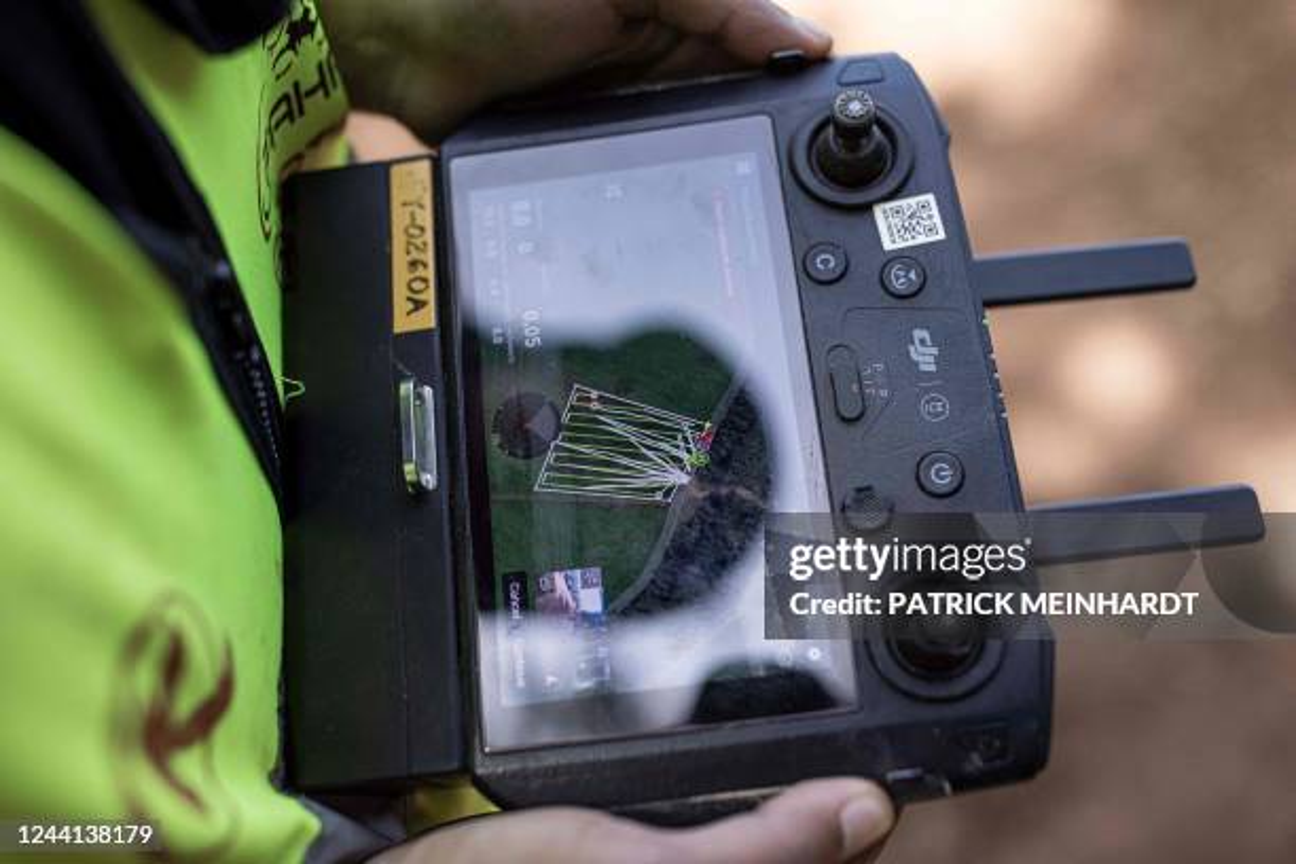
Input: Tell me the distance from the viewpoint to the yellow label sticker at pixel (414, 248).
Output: Roughly 46.9 centimetres.
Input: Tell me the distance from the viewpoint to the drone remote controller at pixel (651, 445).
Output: Roughly 44.5 centimetres.
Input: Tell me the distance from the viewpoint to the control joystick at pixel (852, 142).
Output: Roughly 45.8 centimetres.
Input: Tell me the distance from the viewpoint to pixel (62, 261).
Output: Roughly 36.8 centimetres.
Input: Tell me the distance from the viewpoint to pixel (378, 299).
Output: Roughly 46.4 centimetres.
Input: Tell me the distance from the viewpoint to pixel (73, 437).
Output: Roughly 36.0 centimetres.
